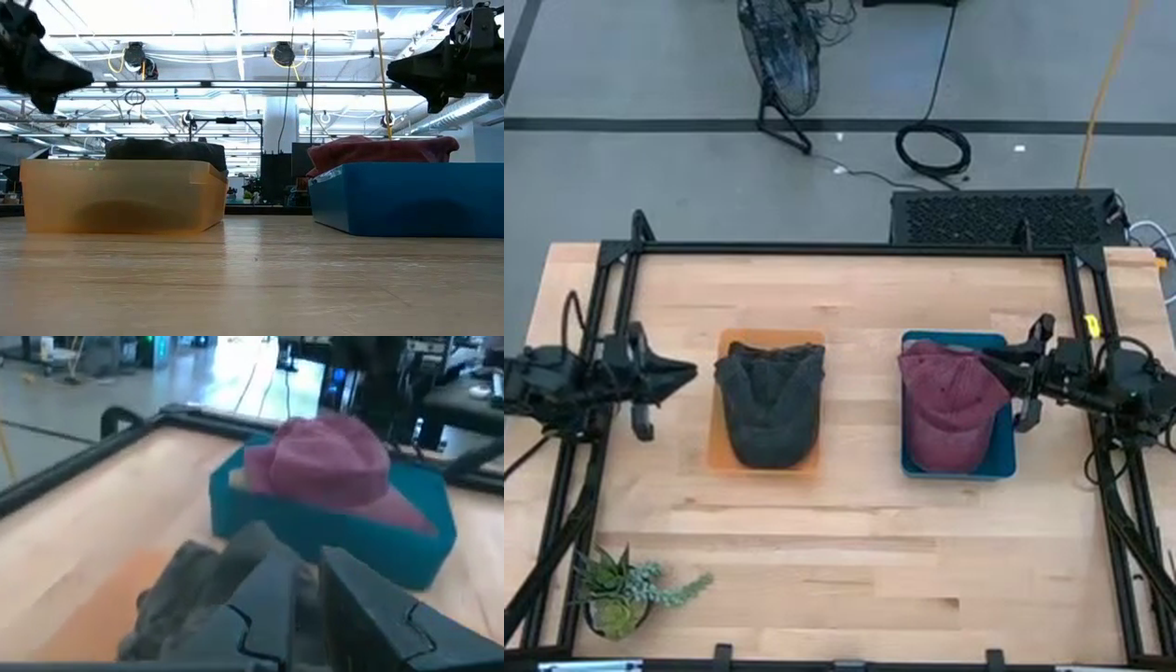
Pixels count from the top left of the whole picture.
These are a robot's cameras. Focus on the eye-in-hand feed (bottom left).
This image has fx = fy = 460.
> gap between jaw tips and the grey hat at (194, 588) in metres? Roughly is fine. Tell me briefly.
Approximately 0.20 m.
